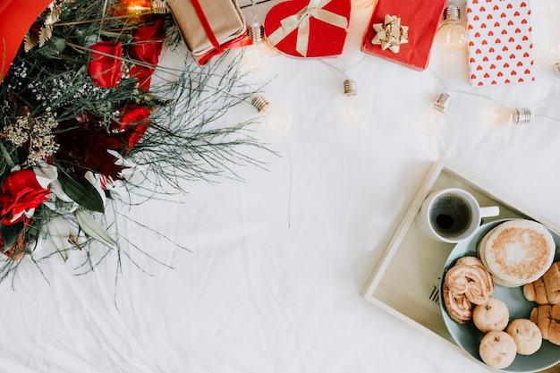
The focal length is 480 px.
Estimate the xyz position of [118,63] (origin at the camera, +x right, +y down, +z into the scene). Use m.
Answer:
(-0.23, -0.17, 0.67)

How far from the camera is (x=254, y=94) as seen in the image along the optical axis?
3.09 feet

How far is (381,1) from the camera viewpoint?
89 centimetres

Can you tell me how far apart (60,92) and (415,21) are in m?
0.63

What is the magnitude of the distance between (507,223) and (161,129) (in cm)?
66

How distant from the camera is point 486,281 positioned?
866 millimetres

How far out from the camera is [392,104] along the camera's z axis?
94 cm

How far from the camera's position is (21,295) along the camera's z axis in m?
0.98

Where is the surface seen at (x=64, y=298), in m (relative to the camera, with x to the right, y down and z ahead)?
(-0.44, 0.23, 0.98)

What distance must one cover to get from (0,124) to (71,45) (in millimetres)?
155

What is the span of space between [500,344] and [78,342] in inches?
32.2

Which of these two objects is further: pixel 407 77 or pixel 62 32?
pixel 407 77

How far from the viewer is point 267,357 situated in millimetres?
967

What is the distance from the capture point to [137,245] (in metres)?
0.97

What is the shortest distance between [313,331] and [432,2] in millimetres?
677

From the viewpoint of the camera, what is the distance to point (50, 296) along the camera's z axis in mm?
976

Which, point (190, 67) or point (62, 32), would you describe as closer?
point (62, 32)

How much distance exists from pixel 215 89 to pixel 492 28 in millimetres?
546

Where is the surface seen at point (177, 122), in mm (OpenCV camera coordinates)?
(-202, -125, 942)

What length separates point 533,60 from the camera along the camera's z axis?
925 mm

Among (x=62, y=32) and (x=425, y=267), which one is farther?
(x=425, y=267)
